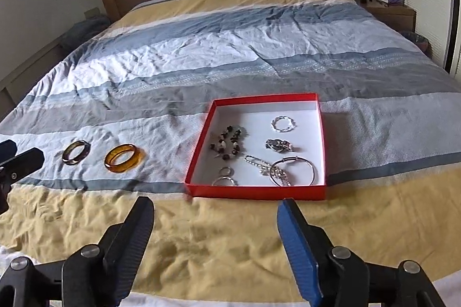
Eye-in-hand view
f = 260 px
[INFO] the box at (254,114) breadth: 218mm.
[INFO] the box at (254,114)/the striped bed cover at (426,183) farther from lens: The box.
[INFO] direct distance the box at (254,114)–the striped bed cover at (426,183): 346mm.
